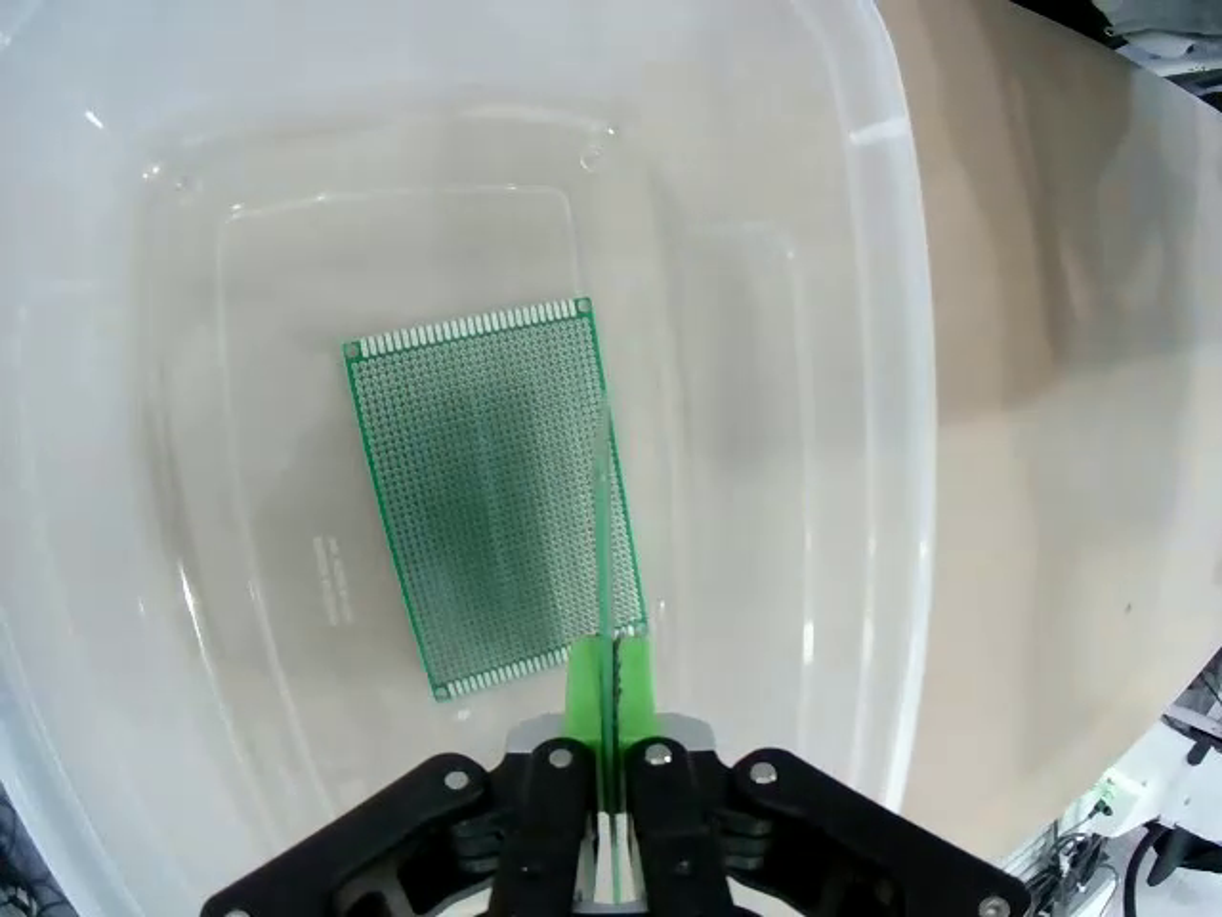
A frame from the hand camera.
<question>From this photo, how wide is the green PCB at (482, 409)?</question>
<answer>0.079 m.</answer>
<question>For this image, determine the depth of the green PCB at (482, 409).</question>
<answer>0.210 m.</answer>
